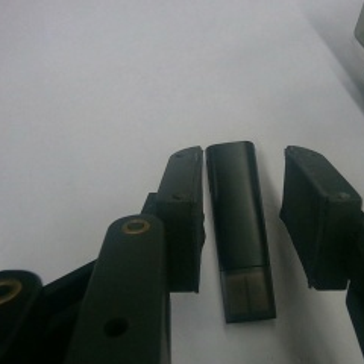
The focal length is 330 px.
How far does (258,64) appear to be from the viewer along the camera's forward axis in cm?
14.2

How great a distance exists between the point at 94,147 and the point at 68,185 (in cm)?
1.8

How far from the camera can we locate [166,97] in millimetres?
143

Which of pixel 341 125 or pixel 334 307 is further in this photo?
pixel 341 125

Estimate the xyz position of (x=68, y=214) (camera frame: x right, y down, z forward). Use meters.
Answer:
(-0.042, 0.012, 0.130)

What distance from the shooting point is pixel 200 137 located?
0.436 ft

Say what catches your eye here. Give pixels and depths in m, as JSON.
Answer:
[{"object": "slim dark stick", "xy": [241, 228], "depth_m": 0.100}]

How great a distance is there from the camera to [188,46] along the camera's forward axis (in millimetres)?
152

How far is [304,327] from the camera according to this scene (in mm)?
100

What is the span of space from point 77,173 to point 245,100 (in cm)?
7.4

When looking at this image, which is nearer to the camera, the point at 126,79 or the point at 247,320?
the point at 247,320

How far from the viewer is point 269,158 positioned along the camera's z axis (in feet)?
0.41

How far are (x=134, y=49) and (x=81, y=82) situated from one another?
1.14 inches

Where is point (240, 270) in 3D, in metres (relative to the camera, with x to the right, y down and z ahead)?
(0.019, 0.028, 0.103)

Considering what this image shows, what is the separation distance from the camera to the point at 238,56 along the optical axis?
0.14 metres

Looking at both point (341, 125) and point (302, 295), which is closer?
point (302, 295)

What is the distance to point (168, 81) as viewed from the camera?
0.15m
